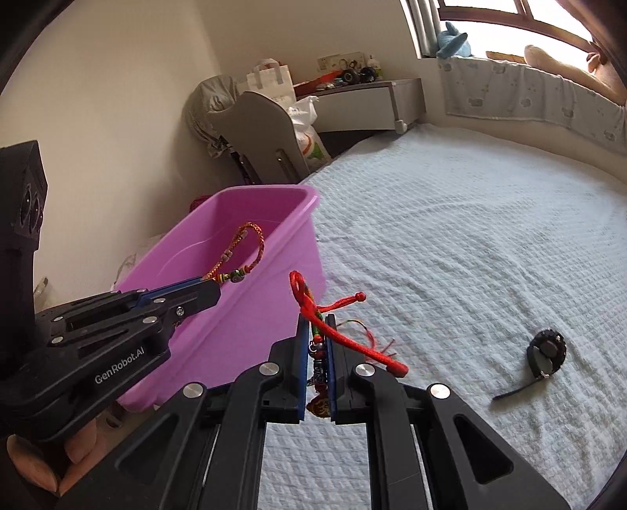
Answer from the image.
the surface at (x=279, y=180) distance to camera (cm) = 101.3
less depth (the surface at (x=508, y=320) vs the surface at (x=337, y=62)) = surface at (x=508, y=320)
3D distance between the surface at (x=243, y=175) and the surface at (x=255, y=118) (cm) = 54.6
depth to the surface at (x=292, y=95) (cm) = 88.6
